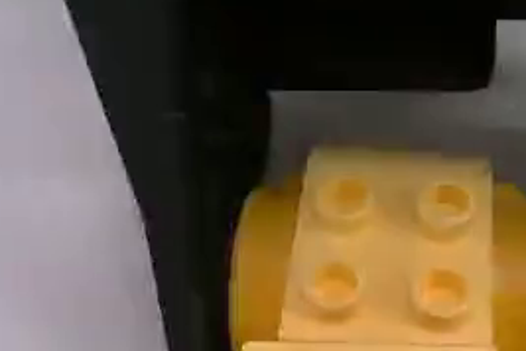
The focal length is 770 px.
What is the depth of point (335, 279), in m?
0.12
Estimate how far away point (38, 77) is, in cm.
19.9
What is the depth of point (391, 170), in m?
0.13
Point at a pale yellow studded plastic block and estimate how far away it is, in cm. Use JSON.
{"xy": [393, 237], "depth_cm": 11.9}
